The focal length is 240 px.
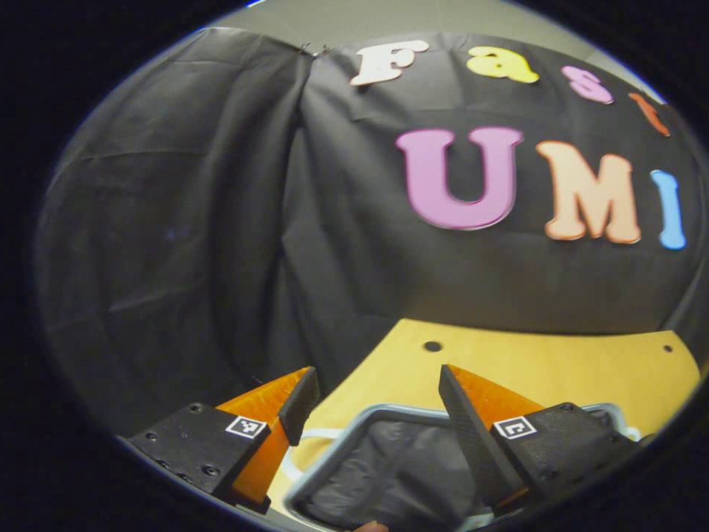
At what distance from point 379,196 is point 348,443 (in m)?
0.641

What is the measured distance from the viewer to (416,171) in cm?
55.5

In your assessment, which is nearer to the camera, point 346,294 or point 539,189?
point 539,189

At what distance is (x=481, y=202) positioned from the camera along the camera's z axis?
1.648ft

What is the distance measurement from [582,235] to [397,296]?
0.590 m

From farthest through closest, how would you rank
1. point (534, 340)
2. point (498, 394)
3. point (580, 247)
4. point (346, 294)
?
point (346, 294) > point (534, 340) > point (580, 247) > point (498, 394)

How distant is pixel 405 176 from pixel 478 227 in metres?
0.246

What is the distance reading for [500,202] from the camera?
477 mm

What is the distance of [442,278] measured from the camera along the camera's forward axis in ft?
2.064

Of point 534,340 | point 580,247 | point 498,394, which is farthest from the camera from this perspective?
point 534,340

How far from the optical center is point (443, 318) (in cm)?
67.0

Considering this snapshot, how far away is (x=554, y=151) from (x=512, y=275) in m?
0.406

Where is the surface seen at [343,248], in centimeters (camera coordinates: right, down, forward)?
(-3.5, -6.2, 74.7)

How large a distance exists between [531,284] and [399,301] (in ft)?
1.327

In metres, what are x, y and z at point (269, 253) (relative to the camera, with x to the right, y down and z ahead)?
(-0.272, -0.044, 0.717)

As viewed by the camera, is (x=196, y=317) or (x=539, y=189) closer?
(x=539, y=189)

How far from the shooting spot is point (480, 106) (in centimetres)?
40.8

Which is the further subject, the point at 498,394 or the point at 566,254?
the point at 566,254

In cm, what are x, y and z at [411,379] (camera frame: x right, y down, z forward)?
(11.7, 27.7, 44.4)

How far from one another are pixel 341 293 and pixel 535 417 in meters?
0.746

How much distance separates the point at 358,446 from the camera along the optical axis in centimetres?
24.7

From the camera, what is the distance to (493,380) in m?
0.385

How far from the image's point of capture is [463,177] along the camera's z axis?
50.5 cm
